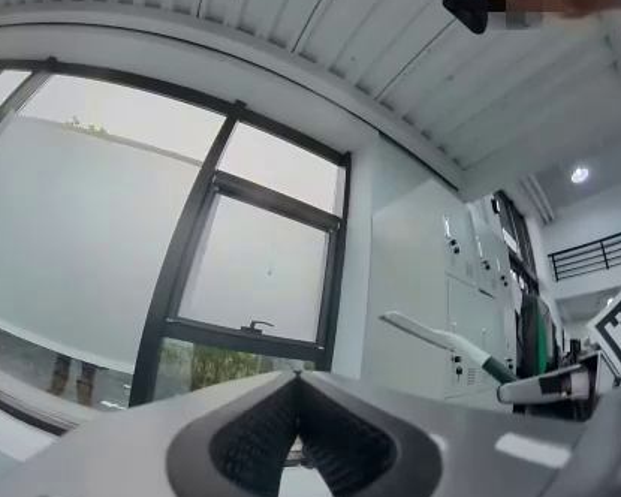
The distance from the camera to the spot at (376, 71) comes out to 1.433 m.
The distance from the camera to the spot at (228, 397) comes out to 0.071 m.
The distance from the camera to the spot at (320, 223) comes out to 1.432 m.
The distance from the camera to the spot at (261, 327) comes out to 1.118 m.
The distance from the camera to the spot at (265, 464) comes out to 0.068 m.
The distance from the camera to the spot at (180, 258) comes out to 0.932 m.
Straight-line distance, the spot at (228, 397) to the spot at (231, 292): 1.112 m.
